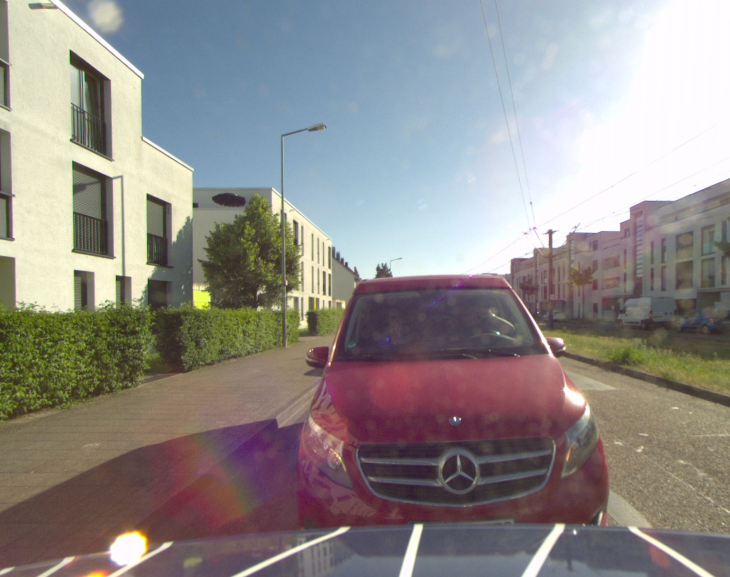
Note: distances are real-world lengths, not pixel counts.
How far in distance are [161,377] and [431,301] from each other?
346 inches

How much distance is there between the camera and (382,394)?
2.64 metres

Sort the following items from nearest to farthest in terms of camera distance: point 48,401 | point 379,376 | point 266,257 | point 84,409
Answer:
point 379,376, point 48,401, point 84,409, point 266,257

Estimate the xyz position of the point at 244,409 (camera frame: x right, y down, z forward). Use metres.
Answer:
(-1.90, 2.00, 7.08)

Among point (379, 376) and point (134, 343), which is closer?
point (379, 376)

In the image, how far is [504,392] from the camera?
256cm

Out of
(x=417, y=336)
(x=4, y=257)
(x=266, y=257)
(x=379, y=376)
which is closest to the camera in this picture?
(x=379, y=376)

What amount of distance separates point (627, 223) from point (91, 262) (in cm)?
5422

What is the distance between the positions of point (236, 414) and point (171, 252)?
11.3 metres

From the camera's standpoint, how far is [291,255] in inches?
732

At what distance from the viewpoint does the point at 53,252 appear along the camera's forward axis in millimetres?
11423

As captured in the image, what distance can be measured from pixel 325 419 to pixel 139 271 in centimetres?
1398

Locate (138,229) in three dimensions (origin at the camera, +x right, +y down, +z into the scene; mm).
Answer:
(-7024, -1795, 14638)

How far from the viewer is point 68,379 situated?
6942mm

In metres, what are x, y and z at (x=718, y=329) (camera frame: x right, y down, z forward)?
(20.94, 2.38, 21.91)

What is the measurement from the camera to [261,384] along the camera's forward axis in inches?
361

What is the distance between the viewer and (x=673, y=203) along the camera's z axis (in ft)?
129

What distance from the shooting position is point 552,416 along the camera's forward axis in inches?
90.2

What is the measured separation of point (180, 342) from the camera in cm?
1002

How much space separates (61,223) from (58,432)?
761cm

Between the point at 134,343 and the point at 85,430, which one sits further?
the point at 134,343

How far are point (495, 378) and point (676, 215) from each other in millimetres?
49935
